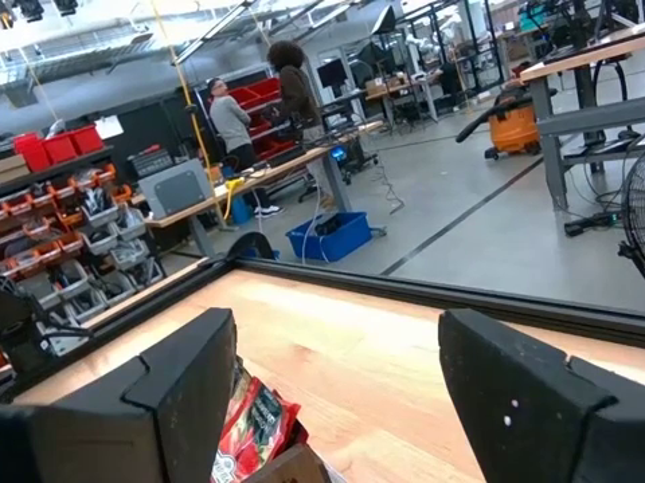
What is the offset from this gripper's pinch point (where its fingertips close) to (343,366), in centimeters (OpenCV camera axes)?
(1.7, 10.6, 32.9)

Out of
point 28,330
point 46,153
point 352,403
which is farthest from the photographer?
point 46,153

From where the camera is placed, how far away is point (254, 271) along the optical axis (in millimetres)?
785

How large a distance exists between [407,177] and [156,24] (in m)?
3.064

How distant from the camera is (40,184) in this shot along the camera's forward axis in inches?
80.65

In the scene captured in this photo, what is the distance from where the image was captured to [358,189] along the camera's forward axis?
4473mm

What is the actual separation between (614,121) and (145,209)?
2540mm

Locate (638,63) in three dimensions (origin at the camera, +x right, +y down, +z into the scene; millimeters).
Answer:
(2185, -1233, 3150)

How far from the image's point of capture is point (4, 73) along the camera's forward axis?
3967 millimetres

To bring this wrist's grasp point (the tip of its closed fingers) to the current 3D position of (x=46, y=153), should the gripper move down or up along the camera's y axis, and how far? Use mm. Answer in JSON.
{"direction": "up", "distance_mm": 450}

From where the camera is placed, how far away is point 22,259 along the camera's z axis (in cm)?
203.7

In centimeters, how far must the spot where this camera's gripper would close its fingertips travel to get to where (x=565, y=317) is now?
34.1

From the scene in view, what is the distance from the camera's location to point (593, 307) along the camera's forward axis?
381 millimetres

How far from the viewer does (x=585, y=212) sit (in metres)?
2.420

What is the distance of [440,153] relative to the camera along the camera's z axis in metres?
4.699

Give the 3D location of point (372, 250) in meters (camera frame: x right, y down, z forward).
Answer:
(0.331, 0.059, 2.951)

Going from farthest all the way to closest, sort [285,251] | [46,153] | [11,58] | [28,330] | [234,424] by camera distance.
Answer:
[11,58]
[285,251]
[46,153]
[28,330]
[234,424]

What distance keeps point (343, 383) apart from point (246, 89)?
177.82 inches

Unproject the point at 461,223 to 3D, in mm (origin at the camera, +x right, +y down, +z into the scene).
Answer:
(882, -115, 2850)

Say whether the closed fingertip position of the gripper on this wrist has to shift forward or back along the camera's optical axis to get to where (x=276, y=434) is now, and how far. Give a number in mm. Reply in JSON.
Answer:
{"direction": "forward", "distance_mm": 168}

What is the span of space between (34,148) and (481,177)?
10.088 ft

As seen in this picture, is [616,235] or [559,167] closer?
[616,235]

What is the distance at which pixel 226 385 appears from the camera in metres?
0.091

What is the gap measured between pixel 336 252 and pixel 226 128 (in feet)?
4.242

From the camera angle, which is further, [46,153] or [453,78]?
[453,78]

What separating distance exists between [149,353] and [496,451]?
66 millimetres

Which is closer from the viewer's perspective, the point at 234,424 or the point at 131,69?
the point at 234,424
